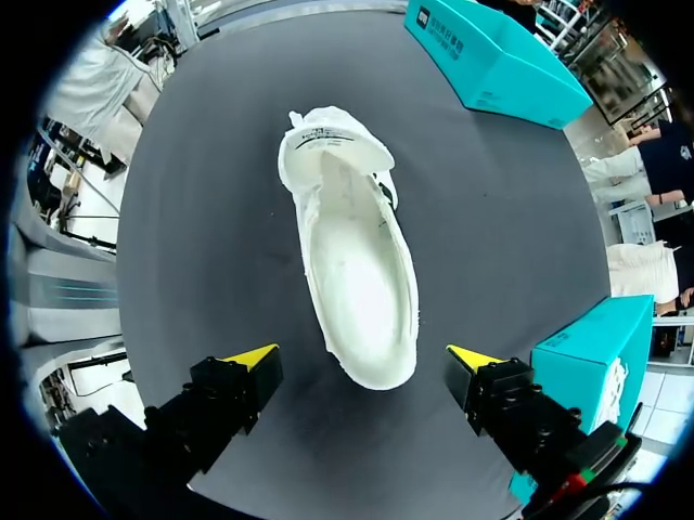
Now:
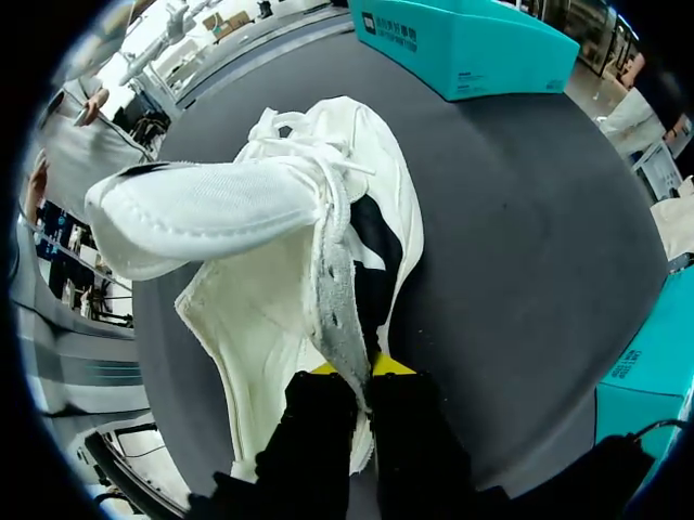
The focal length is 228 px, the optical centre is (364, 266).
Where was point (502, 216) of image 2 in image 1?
[483, 202]
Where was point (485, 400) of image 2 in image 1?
[452, 332]
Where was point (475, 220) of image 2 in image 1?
[464, 199]
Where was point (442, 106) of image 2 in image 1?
[459, 109]
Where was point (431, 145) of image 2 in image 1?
[443, 137]
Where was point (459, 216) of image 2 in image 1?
[453, 193]
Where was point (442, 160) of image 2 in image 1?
[449, 151]
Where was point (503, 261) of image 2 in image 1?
[478, 233]
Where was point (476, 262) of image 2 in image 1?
[459, 228]
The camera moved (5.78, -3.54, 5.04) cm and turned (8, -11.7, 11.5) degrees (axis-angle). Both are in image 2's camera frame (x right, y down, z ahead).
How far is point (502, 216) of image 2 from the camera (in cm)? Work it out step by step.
In image 1: (483, 202)
Lens distortion: too large to triangulate
Depth: about 18.9 cm
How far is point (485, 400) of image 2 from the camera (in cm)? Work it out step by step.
In image 1: (452, 332)
Lens distortion: too large to triangulate
Depth: about 15.3 cm
